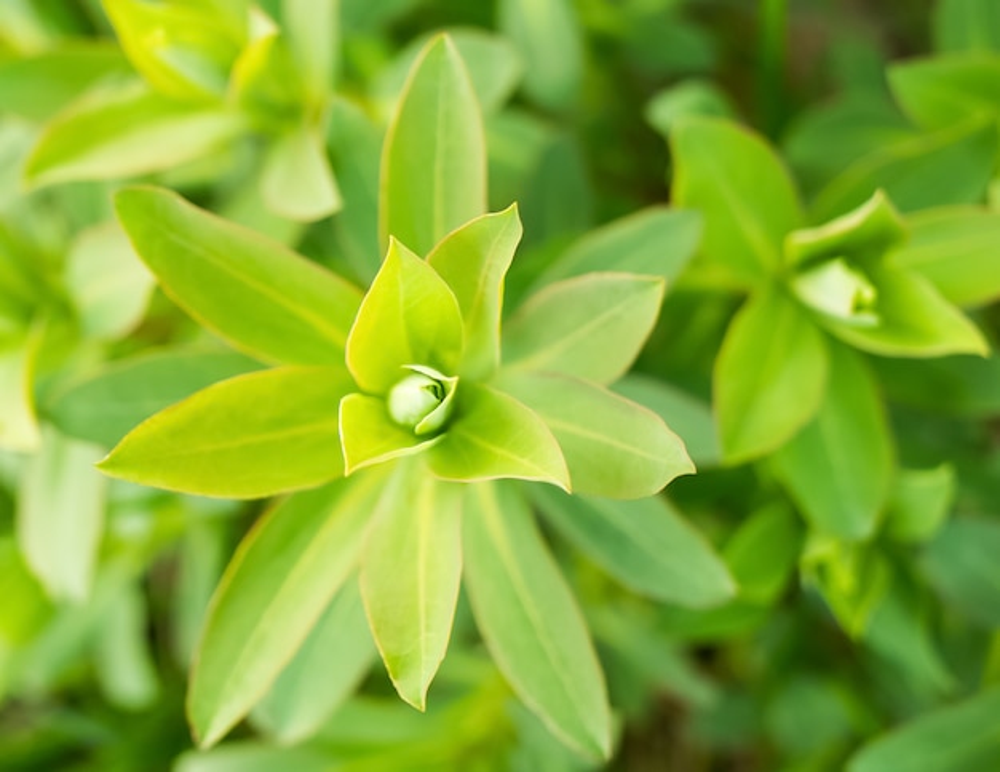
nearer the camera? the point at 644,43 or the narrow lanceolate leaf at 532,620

Should be the narrow lanceolate leaf at 532,620.

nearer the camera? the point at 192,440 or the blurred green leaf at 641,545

Should be the point at 192,440.

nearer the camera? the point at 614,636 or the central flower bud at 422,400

Should be the central flower bud at 422,400.

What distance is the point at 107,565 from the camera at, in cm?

It's about 27.2 cm away.

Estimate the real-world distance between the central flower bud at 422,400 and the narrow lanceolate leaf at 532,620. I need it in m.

Just about 0.032 m.

